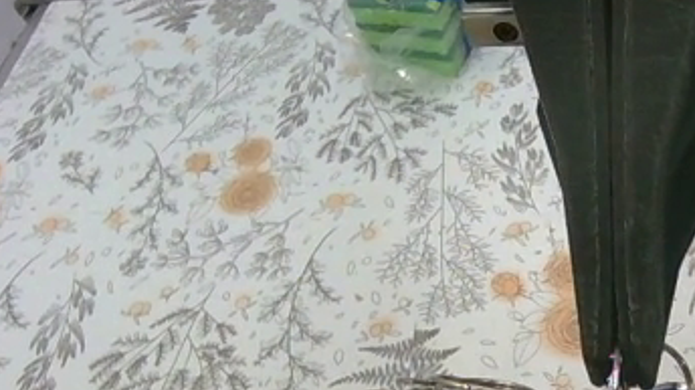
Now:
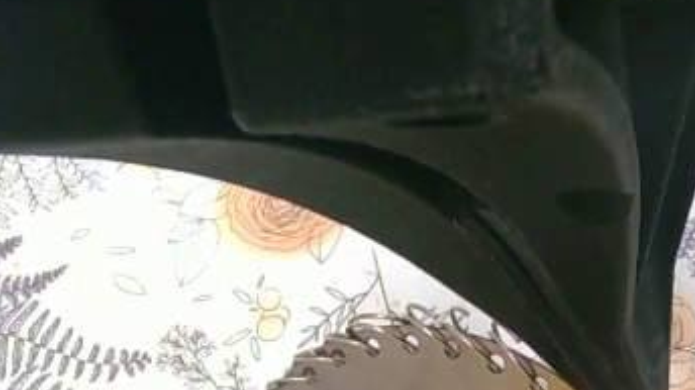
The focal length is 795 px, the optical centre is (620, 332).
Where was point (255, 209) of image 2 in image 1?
[562, 328]
